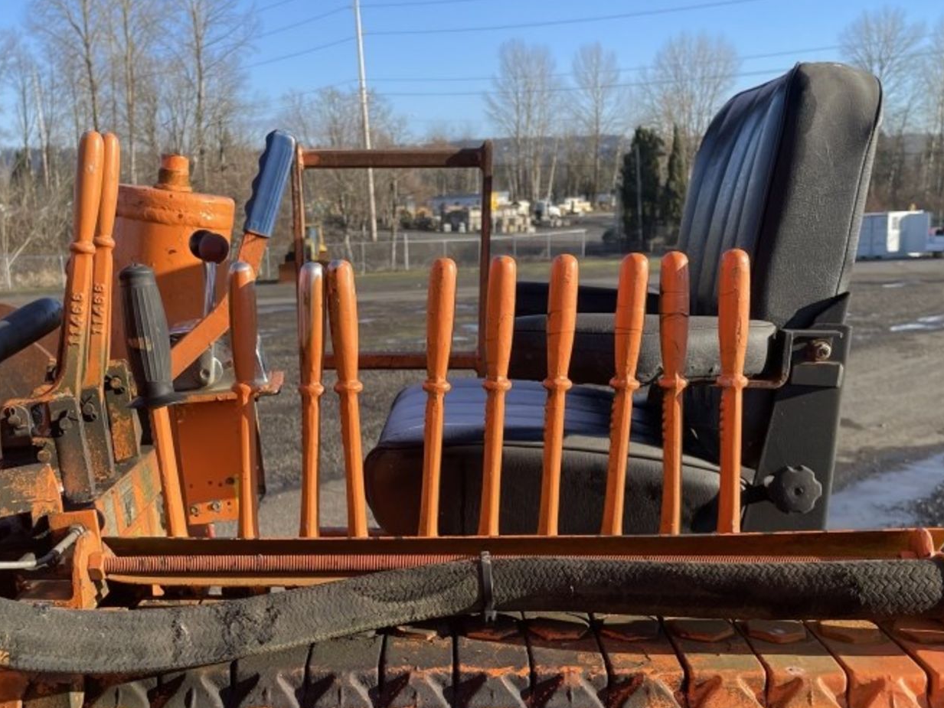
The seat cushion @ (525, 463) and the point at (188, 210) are 0.57m apart.
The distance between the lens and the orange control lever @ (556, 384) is 1.35m.
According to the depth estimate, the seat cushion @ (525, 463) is 1.68m from the camera.
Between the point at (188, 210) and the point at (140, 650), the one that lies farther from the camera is the point at (188, 210).
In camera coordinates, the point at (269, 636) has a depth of 1.15m.
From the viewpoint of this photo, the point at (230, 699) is 1.17m away.
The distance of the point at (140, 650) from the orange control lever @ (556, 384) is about 0.50m.
